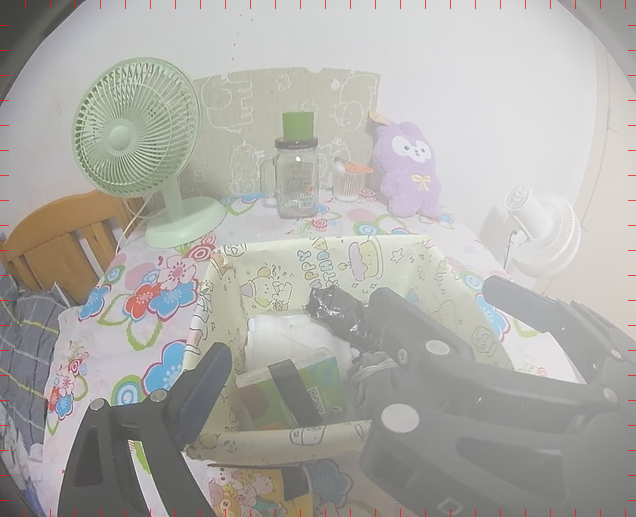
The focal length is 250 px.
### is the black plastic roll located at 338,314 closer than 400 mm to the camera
Yep.

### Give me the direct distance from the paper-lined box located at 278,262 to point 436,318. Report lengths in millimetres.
Roughly 144 mm.

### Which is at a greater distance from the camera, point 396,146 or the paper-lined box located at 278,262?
Point 396,146.

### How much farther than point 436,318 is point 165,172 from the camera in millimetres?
Roughly 83 mm.

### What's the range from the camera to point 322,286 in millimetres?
Roughly 227 mm.

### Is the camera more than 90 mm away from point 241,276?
Yep.

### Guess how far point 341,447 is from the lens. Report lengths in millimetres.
Roughly 90 mm.

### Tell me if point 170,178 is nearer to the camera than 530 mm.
Yep.

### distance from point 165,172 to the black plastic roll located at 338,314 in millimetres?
Roughly 309 mm.

